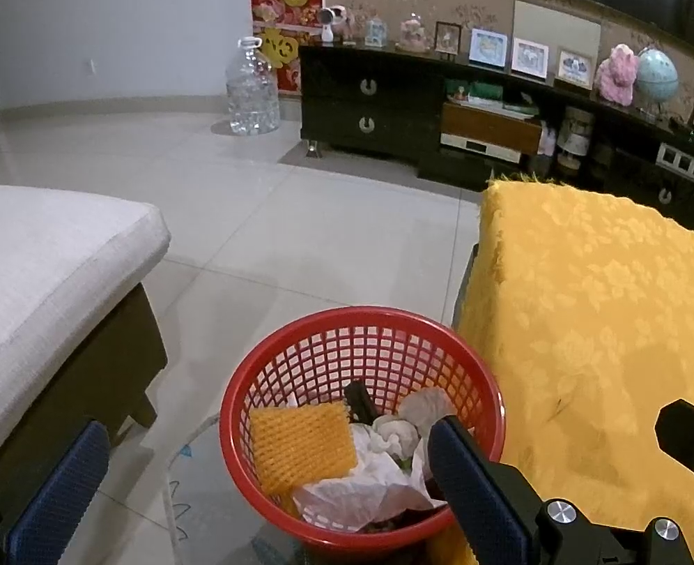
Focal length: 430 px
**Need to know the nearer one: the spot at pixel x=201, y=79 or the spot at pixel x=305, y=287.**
the spot at pixel x=305, y=287

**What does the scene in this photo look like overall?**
It looks like a living room with a pale tiled floor, seen from just above a red plastic basket holding crumpled waste. A light-coloured upholstered seat is on the left and a surface draped in yellow cloth is on the right. Along the back, a long dark cabinet holds picture frames, a globe and other ornaments.

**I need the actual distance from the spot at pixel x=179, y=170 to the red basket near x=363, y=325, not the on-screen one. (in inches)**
54 inches

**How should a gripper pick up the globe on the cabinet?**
Gently, keeping it upright

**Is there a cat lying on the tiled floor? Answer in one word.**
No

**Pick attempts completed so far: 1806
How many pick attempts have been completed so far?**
So far, 1806 pick attempts have been completed.

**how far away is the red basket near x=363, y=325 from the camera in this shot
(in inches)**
15 inches

